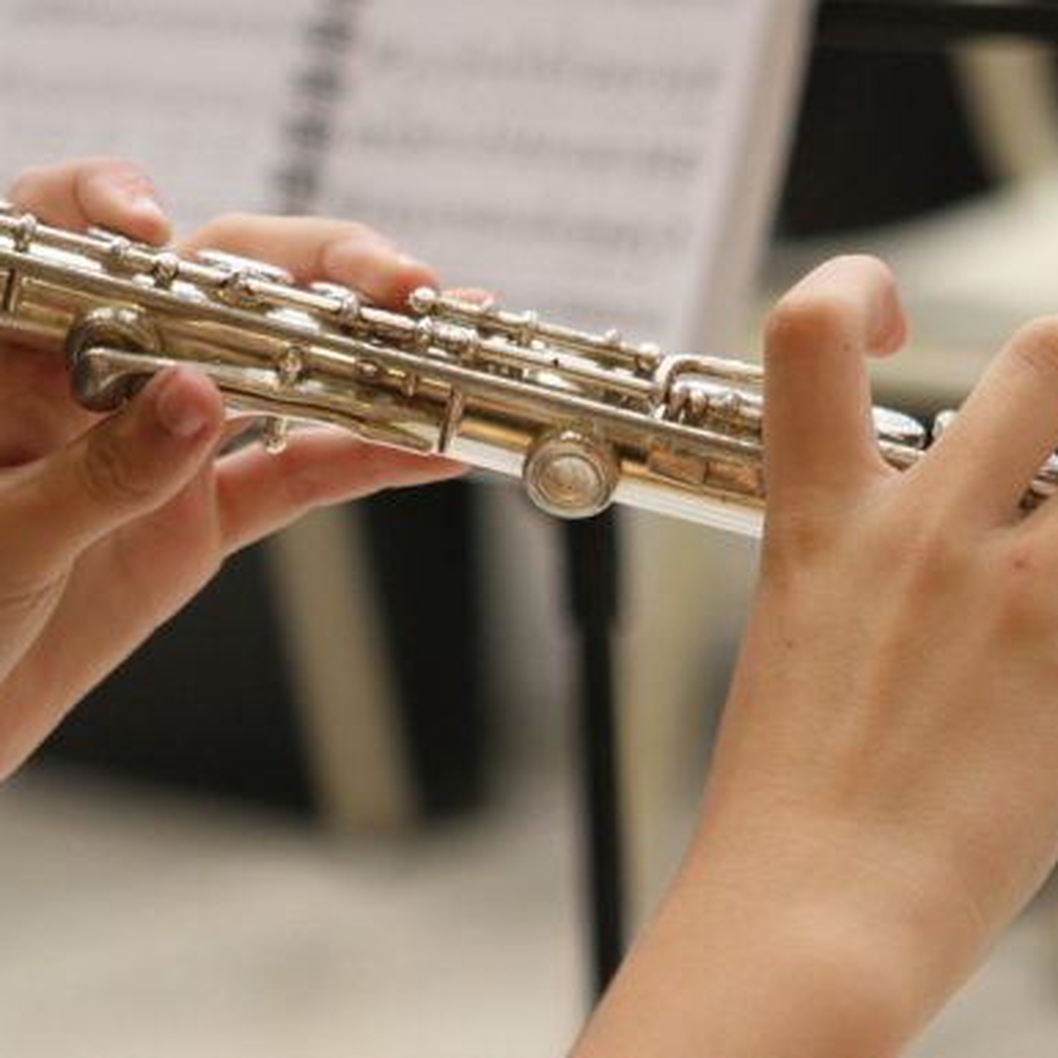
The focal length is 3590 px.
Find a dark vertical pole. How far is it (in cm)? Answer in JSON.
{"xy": [597, 726], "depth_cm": 129.5}
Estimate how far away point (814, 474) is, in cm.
90.2
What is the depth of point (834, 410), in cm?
89.9
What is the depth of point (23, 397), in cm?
104.5
